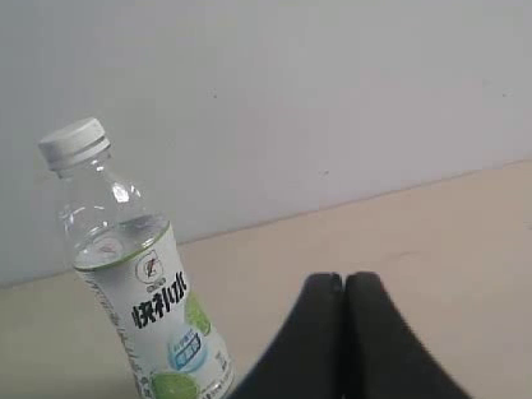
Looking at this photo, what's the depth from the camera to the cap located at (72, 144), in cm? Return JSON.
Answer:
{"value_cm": 41.9}
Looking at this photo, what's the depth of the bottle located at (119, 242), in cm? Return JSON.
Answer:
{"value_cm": 43.2}
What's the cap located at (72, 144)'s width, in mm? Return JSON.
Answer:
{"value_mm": 27}
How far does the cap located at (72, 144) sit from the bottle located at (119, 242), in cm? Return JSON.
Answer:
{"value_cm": 7.3}
